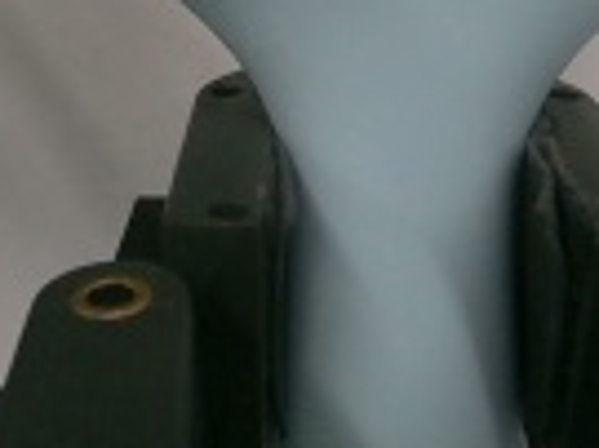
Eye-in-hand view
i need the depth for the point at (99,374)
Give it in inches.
The point at (99,374) sits about 2.5 inches away.
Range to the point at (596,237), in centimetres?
Maybe 7.4 centimetres.
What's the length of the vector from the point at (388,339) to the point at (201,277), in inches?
About 0.8 inches.
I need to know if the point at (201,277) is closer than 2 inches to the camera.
no
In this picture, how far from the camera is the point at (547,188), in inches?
It's roughly 3.3 inches from the lens.
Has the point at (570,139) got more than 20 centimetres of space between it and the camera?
no
